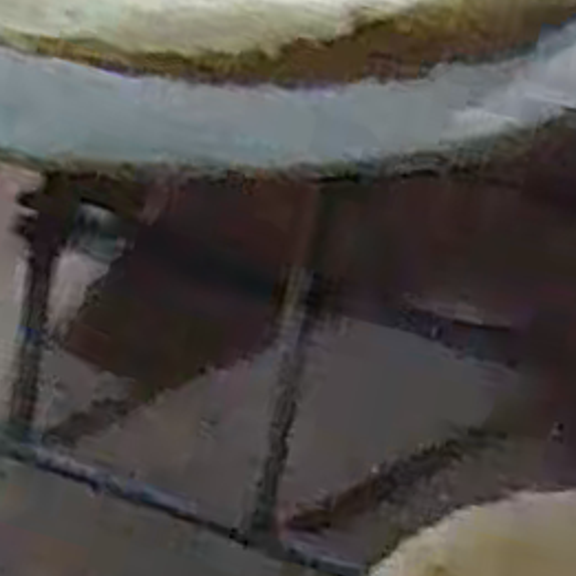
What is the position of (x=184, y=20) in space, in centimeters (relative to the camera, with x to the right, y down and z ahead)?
(-5.5, -14.1, 75.7)

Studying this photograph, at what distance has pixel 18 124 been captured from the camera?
75.1cm

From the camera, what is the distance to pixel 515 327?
1.520m

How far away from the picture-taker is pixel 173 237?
145.8 centimetres

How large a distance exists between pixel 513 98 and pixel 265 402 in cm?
69.7

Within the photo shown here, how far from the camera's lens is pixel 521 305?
1.518m

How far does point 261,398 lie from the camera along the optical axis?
140.1cm

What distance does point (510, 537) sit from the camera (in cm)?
78.8

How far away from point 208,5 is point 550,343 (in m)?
0.853

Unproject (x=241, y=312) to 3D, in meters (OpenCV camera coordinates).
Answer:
(-0.046, 0.023, 1.426)

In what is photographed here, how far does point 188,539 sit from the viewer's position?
4.423 ft

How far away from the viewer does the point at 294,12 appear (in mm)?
761

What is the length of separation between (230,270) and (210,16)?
688 millimetres

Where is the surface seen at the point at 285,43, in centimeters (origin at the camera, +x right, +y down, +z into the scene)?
(-0.1, -13.0, 76.0)

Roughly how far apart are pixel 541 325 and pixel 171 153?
0.834m

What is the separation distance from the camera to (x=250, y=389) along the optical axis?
1405 millimetres
